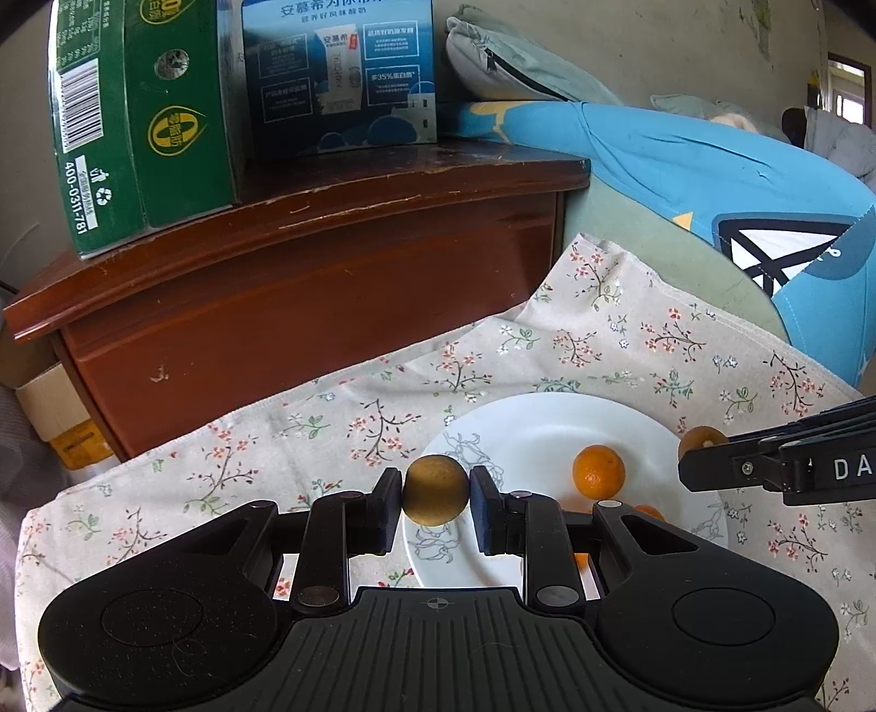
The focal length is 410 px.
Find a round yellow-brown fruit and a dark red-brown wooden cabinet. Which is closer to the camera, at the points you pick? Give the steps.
Round yellow-brown fruit: pixel (436, 489), depth ~ 14.3 cm
Dark red-brown wooden cabinet: pixel (307, 285), depth ~ 27.7 cm
Compare the depths: 14.3 < 27.7
Closer to the camera: round yellow-brown fruit
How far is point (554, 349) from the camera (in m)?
0.366
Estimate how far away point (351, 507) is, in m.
0.105
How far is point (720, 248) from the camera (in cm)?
24.8
